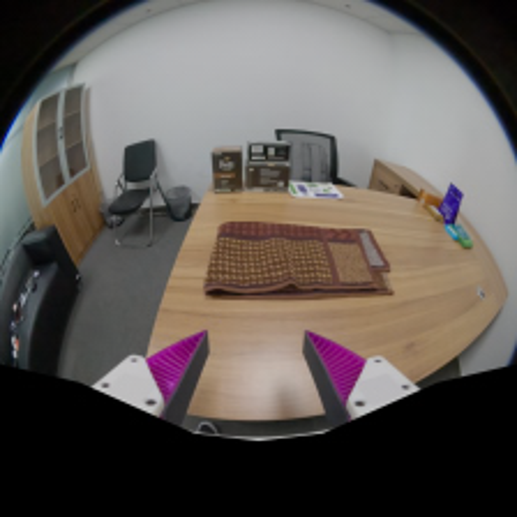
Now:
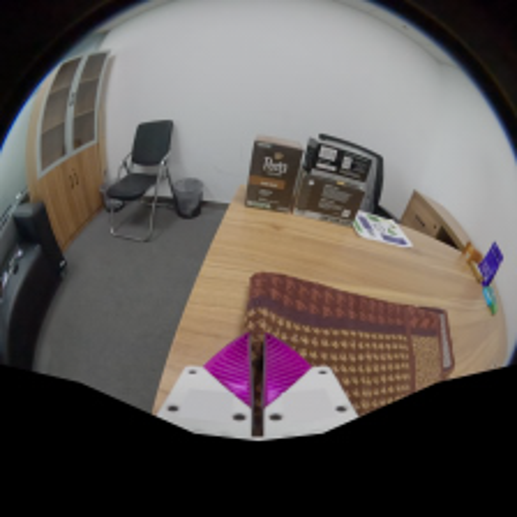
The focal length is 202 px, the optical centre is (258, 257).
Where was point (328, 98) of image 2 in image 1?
[284, 94]
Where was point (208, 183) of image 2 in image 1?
[194, 188]
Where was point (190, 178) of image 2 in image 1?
[178, 186]
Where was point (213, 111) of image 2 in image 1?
[187, 126]
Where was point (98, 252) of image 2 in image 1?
[108, 262]
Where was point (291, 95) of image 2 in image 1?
[251, 99]
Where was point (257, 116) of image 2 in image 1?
[225, 123]
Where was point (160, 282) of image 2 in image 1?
[166, 275]
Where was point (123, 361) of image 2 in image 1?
[143, 343]
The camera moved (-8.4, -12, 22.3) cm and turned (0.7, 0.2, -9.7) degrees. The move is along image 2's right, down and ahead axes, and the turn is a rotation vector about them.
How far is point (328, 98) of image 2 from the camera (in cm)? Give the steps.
Same point in image 1: (284, 94)
Lens distortion: too large to triangulate
Estimated depth ≈ 105.1 cm
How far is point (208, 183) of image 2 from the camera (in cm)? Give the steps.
Same point in image 1: (194, 188)
Lens distortion: too large to triangulate
Estimated depth ≈ 160.1 cm
